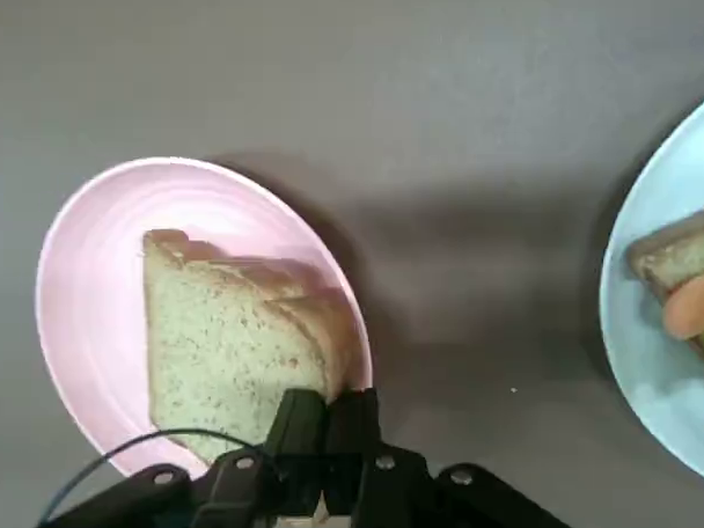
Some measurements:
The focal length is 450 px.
> Quick check: how far is the spot at (x=417, y=334) from the pink plate at (x=83, y=280)? A rough figure will do.
That's roughly 19 centimeters.
> Work out how far the spot at (x=571, y=256) is from the spot at (x=264, y=239). A rough figure will do.
roughly 14 centimeters
> Is the distance from the camera to the spot at (x=417, y=334) smaller than the distance from the camera to the pink plate at (x=83, y=280)? (yes/no)
yes
> please estimate depth for the spot at (x=169, y=39)
A rough figure will do.
Roughly 23 centimeters.
> how far apart the spot at (x=574, y=527) and the spot at (x=579, y=33)
A rough figure will do.
About 23 centimeters.
> Find the depth of the spot at (x=579, y=33). A rough figure will do.
The spot at (x=579, y=33) sits about 18 centimeters away.
> Say the depth of the spot at (x=101, y=371). A rough figure will do.
The depth is 27 centimeters.
> Could you tell me how far apart the spot at (x=169, y=39) and the spot at (x=101, y=371) really are? A rough figure will do.
That's roughly 20 centimeters.
